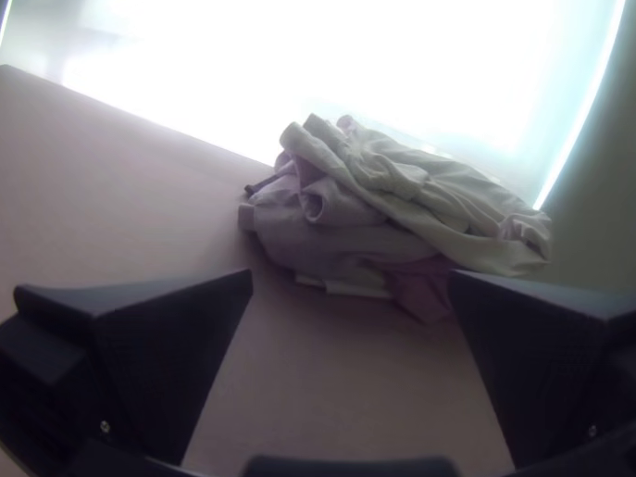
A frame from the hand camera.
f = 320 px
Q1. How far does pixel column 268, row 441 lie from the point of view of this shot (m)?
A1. 0.172 m

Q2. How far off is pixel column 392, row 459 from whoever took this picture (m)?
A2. 0.181 m

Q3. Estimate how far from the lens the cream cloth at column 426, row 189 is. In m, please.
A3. 0.305 m

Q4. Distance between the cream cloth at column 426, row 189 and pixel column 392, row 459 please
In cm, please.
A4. 25.0 cm

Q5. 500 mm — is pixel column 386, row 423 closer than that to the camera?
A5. yep

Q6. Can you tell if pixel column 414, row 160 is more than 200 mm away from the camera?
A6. yep

